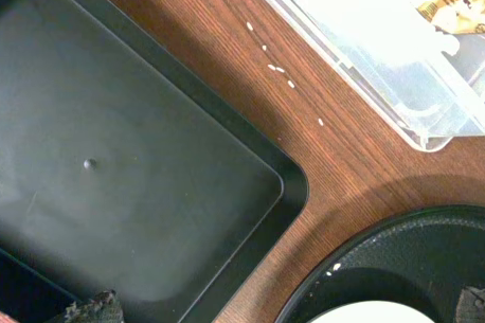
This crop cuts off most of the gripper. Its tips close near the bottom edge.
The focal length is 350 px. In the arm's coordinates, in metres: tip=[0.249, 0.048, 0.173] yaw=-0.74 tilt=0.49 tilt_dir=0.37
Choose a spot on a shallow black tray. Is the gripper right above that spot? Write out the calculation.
Shallow black tray: at (156, 222)
Going straight down, the gripper lands at: (236, 223)
Gap right in the image: about -0.061 m
Gap up in the image: about 0.001 m
Image right, in the arm's axes = (cos(yaw), sin(yaw)) = (cos(-0.74), sin(-0.74)) = (0.738, -0.674)
Image up, in the arm's axes = (-sin(yaw), cos(yaw)) = (0.674, 0.738)
Move = gap right * image right + gap up * image up = -0.061 * (0.738, -0.674) + 0.001 * (0.674, 0.738) = (-0.044, 0.042) m
New position = tip + move = (0.249, 0.048) + (-0.044, 0.042) = (0.205, 0.090) m
Distance to move = sqrt((-0.044)^2 + 0.042^2) = 0.061 m
Lined up (within 0.02 m)? 0.061 >= 0.02, so no
